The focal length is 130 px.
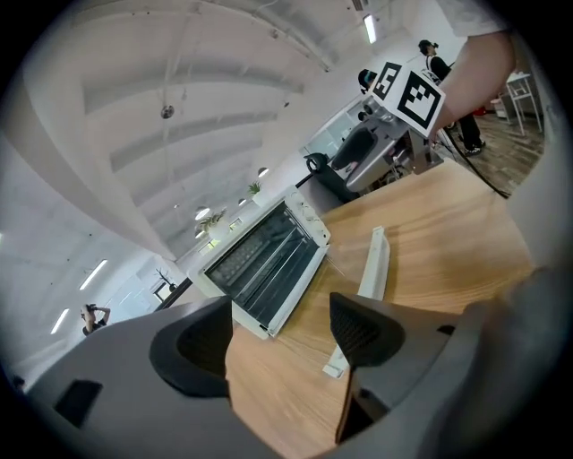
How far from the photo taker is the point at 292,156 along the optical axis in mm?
5066

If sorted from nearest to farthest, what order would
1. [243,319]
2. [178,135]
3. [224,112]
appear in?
[243,319] → [178,135] → [224,112]

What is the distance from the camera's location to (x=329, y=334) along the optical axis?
0.214 m

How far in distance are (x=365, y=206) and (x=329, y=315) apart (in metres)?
0.483

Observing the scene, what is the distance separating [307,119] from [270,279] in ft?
17.809

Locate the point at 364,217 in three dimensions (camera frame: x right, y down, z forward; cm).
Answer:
(31.2, -5.3, 47.6)

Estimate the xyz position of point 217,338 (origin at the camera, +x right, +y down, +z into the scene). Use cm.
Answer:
(-3.7, 5.9, 5.9)

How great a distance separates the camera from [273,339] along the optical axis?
28.8 cm

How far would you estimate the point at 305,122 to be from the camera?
13.073 ft

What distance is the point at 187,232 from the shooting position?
4.860 metres

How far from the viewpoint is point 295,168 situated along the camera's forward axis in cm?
518.2

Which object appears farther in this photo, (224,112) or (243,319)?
(224,112)

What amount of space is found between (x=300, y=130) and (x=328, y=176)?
4.649 meters

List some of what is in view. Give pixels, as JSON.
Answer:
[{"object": "oven", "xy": [269, 259]}]

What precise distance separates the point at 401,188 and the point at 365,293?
48.8 centimetres

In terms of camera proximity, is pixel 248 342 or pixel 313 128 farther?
pixel 313 128

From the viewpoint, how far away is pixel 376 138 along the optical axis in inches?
5.57

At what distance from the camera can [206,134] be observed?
269.7cm
